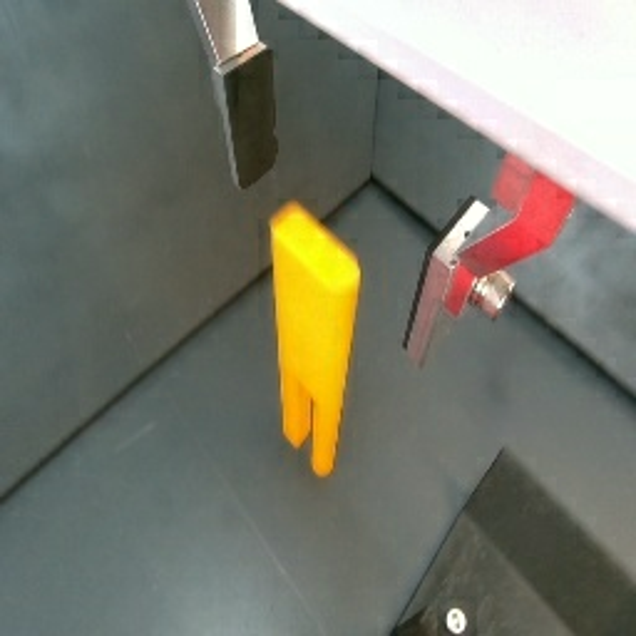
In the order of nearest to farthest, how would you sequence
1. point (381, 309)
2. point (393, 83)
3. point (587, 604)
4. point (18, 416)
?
point (587, 604)
point (18, 416)
point (381, 309)
point (393, 83)

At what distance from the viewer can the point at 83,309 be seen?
265mm

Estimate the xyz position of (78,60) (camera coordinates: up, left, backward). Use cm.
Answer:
(12.9, 15.5, -25.6)

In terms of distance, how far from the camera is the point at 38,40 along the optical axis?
244mm

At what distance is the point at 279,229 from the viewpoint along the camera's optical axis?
15.6 centimetres

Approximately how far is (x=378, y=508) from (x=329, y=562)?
42mm

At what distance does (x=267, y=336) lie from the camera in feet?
1.03

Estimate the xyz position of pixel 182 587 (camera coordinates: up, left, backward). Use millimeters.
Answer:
(-122, 77, -232)

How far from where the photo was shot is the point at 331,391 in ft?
0.62

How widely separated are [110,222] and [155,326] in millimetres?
63

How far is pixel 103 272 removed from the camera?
0.27 meters

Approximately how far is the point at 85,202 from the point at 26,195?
33 millimetres

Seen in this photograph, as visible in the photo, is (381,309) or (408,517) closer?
(408,517)

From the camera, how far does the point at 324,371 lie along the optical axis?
18.1cm

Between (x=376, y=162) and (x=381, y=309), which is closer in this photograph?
(x=381, y=309)

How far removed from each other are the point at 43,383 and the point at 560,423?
0.37 m

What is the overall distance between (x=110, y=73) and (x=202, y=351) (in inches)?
6.37

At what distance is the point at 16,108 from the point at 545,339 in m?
0.40

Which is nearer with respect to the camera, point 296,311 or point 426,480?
point 296,311

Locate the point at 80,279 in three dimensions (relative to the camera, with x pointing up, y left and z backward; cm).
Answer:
(2.0, 15.7, -26.3)

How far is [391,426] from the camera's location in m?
0.28

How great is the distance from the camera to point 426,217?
1.209 ft

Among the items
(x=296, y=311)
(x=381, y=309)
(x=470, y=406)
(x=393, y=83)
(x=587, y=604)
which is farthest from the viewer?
(x=393, y=83)
